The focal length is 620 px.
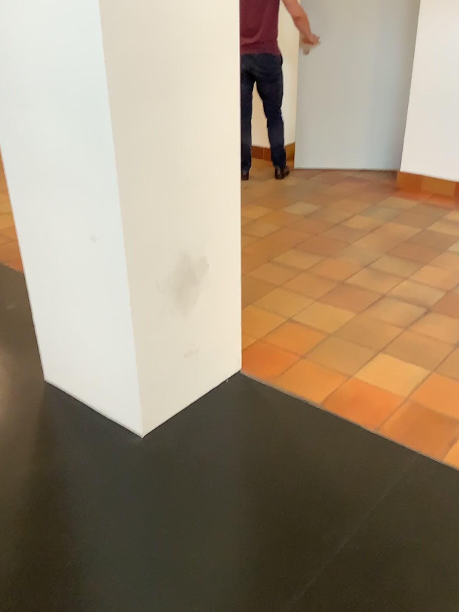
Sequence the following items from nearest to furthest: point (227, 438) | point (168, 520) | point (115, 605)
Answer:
point (115, 605) → point (168, 520) → point (227, 438)

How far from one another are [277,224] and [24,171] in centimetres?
230

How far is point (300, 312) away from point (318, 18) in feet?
9.74

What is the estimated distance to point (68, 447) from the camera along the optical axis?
2.27m

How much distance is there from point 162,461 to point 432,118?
11.4 ft

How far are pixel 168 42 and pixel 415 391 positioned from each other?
1.62 meters

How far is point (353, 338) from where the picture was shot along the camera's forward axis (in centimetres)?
290

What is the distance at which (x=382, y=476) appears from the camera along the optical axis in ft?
6.96

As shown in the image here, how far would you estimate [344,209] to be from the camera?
442 cm

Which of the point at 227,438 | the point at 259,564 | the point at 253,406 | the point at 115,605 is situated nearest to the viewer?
the point at 115,605

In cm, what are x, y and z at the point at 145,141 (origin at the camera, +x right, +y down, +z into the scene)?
(-26, -50, 191)

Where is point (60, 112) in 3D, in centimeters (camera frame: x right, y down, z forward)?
(-52, -60, 193)

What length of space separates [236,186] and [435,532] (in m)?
1.37

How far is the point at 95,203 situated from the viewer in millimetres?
1981

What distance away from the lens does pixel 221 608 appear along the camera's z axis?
5.54 ft

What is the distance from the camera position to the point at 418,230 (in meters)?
4.08

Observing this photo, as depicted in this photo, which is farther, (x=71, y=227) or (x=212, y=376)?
(x=212, y=376)

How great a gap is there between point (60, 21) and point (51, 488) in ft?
4.79

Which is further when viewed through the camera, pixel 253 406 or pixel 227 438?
pixel 253 406

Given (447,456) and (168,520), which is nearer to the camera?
(168,520)

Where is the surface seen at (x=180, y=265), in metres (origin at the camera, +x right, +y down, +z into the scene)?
(-0.17, -0.14, 2.22)

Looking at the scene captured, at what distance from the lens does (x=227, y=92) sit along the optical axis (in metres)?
2.13

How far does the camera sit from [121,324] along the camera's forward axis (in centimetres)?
216
